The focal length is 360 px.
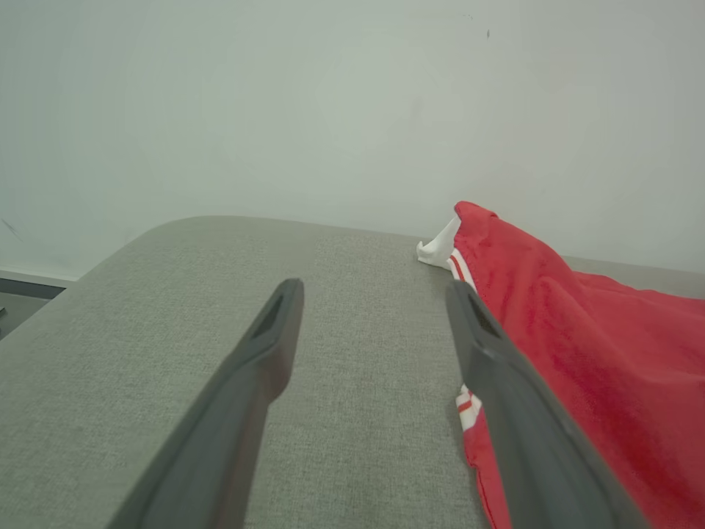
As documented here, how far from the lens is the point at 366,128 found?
1.898ft

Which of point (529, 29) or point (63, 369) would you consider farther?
point (529, 29)

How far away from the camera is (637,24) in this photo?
1.576ft

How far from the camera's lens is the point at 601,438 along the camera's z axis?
0.662 ft

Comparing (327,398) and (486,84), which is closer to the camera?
(327,398)

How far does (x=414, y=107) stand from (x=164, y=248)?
414 mm

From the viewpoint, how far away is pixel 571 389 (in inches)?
9.04

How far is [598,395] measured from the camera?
0.711ft

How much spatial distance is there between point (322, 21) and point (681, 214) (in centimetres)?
67.4

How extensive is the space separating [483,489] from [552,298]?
161mm

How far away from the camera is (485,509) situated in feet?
0.569

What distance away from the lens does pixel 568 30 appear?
494 mm

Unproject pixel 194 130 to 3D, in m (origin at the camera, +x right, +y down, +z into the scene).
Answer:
(-0.261, -0.223, 0.602)

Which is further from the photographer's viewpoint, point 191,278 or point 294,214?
point 294,214

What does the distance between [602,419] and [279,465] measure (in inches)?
7.82

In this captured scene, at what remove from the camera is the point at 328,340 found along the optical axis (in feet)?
0.879

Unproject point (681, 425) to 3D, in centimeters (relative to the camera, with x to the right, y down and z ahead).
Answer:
(18.7, 9.1, 18.5)

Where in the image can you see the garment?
[626,367]
